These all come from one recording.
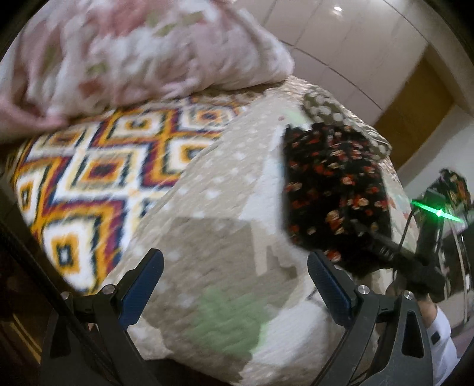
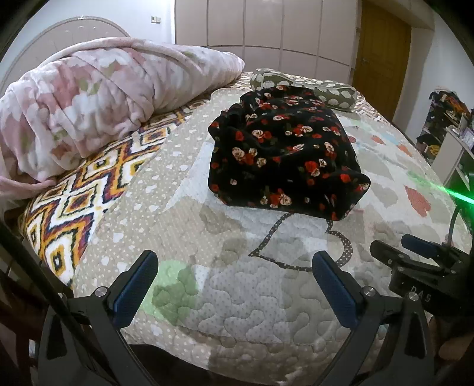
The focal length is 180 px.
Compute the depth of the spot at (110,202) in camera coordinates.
Somewhere near 25 centimeters.
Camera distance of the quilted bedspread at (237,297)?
Approximately 16 centimeters.
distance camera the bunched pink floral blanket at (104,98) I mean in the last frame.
Around 29 centimeters.
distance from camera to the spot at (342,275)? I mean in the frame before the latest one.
8 centimeters from the camera.
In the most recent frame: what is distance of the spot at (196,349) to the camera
Depth: 12 centimeters.
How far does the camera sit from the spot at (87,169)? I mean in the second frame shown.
32 centimeters from the camera.
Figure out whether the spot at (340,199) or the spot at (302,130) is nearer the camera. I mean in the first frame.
The spot at (340,199) is the nearer one.
